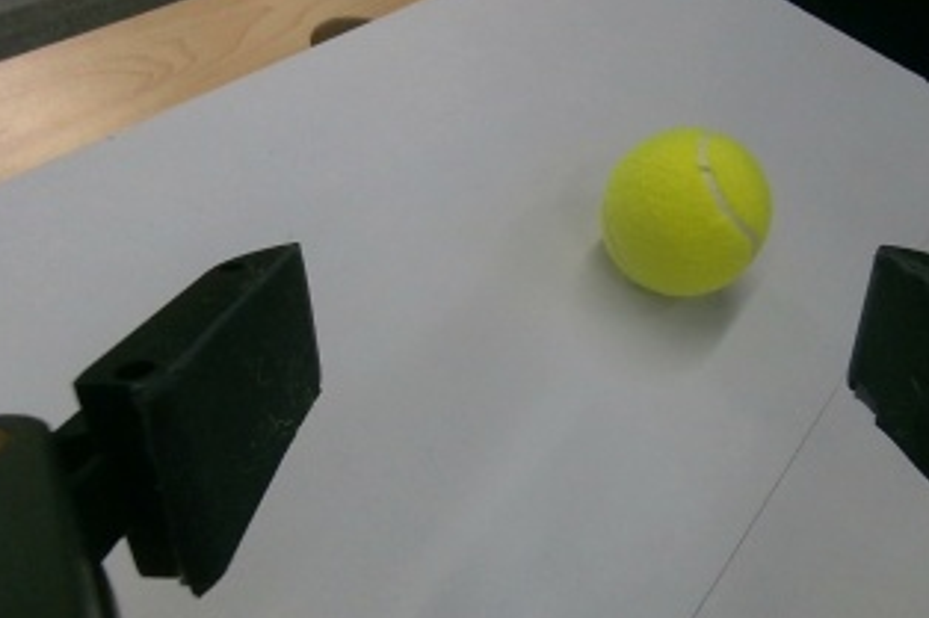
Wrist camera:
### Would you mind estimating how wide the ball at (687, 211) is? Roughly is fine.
About 6cm, judging by the image.

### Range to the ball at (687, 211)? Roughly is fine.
I'd estimate 23cm.

